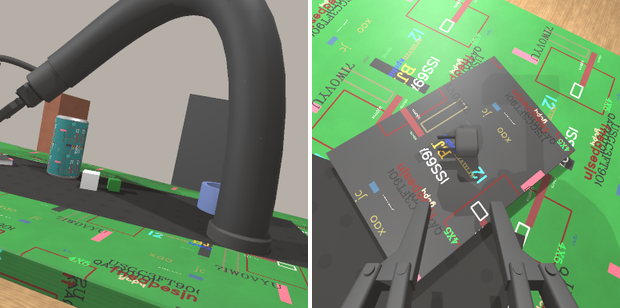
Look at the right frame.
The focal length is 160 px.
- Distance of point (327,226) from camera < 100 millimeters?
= no
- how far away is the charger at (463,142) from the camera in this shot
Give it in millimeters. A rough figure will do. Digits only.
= 152
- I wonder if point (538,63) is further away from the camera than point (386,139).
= yes
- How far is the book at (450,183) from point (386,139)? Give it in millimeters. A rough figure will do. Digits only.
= 84
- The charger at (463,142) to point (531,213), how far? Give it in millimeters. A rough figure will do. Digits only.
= 112
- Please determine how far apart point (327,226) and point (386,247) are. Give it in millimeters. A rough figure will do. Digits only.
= 67
